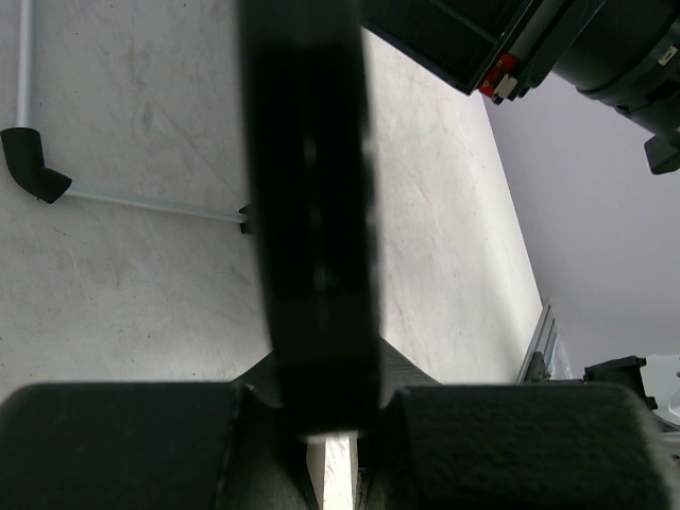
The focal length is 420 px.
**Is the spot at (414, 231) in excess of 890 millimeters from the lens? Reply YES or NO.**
NO

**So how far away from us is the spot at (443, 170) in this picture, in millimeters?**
approximately 478 millimeters

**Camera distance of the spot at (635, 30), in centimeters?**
approximately 17.1 centimeters

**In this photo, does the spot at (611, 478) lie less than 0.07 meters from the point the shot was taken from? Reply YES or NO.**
YES

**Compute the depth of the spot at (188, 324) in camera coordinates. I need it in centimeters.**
approximately 17.8 centimeters

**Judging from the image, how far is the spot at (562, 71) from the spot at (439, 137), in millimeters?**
approximately 304 millimeters

